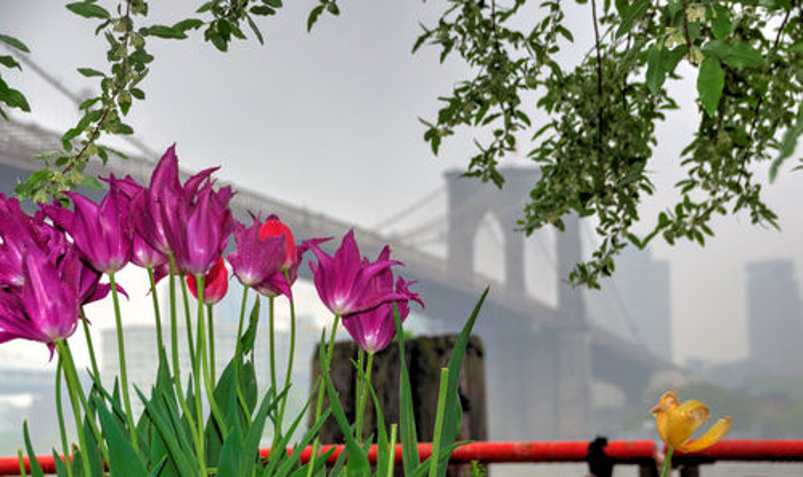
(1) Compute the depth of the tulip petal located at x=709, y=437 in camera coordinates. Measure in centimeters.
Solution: Around 119 centimeters
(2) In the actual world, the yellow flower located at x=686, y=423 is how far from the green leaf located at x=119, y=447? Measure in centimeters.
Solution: Around 50 centimeters
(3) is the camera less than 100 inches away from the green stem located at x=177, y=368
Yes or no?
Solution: Yes
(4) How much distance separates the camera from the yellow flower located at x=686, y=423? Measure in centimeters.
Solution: Around 115 centimeters
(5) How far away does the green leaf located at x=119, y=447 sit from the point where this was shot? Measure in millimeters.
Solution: Around 1086 millimeters
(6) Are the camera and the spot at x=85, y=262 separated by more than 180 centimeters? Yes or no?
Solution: No
